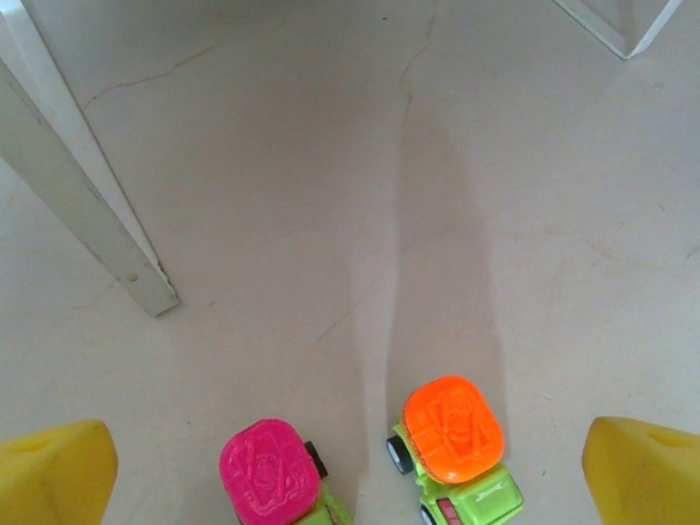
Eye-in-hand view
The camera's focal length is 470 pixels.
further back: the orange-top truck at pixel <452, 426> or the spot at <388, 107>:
the spot at <388, 107>
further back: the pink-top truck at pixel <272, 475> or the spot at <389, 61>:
the spot at <389, 61>
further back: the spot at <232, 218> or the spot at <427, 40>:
the spot at <427, 40>
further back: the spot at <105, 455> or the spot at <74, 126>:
the spot at <74, 126>
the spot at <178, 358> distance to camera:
0.176 m
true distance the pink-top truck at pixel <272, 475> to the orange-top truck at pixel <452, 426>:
0.054 m
